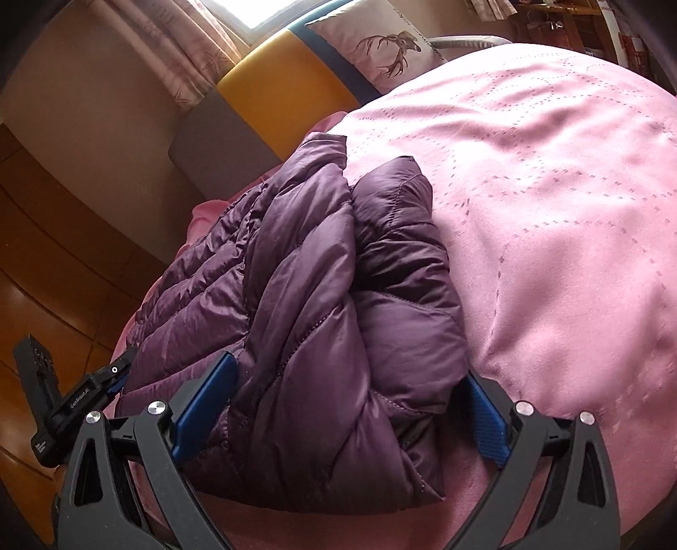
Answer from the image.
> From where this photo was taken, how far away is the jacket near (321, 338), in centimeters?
10.5 cm
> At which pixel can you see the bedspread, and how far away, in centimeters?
(550, 211), 11.9 cm
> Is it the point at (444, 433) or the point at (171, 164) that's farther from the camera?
the point at (171, 164)
